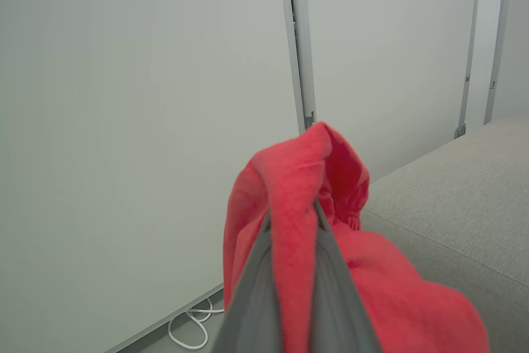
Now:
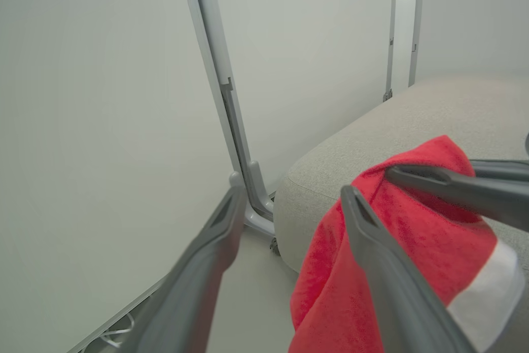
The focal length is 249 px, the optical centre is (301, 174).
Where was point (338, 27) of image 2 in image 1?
[413, 67]
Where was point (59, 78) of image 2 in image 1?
[198, 110]
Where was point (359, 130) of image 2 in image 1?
[427, 166]
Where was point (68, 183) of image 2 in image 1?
[190, 185]
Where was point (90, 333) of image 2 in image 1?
[180, 306]
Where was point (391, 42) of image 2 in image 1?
[467, 79]
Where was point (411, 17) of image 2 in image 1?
[490, 54]
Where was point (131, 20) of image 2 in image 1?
[249, 68]
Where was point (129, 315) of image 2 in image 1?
[209, 299]
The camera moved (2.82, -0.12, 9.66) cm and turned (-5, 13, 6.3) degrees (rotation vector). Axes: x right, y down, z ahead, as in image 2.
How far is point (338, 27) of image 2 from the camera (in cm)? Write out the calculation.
Match in image 1: (413, 67)
Lens distortion: small
Without the rotation = (413, 67) rotated by (5, -13, -6.3) degrees = (341, 40)
Shift in y = 40 - 27 = 13 px
Pixels from centre = 40 - 174 = -134 px
Depth = (focal length * move down - pixels from centre * move ahead) / shift = (249 * (-0.12) - (-134) * 9.66) / 13 = (-29.88 - (-1294.44)) / 13 = 1264.56 / 13 = 97.3 cm
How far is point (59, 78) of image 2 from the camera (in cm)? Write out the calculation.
Match in image 1: (198, 110)
Lens distortion: too large to triangulate
Estimated depth ~ 39.9 cm
